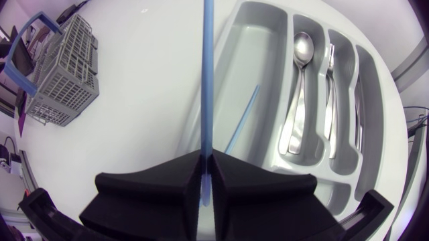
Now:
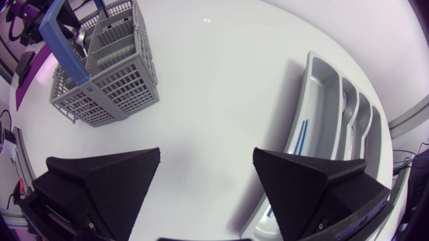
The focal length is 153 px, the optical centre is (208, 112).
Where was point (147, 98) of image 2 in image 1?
[85, 95]
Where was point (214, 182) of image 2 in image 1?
[136, 162]
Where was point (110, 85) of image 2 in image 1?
[52, 91]
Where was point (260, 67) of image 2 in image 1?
[188, 36]
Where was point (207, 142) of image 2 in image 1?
[129, 123]
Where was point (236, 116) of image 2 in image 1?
[156, 92]
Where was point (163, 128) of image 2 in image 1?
[101, 117]
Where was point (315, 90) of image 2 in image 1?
[263, 40]
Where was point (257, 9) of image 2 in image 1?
out of view
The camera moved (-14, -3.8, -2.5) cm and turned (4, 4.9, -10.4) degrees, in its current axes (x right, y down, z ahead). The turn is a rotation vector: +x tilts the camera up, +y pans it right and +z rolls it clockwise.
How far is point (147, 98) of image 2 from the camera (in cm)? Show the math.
Match in image 1: (85, 95)
Lens distortion: too large to triangulate
Estimated depth ≈ 22.5 cm
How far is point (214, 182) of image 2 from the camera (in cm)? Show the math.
Match in image 1: (136, 162)
Lens distortion: too large to triangulate
Estimated depth ≈ 20.4 cm
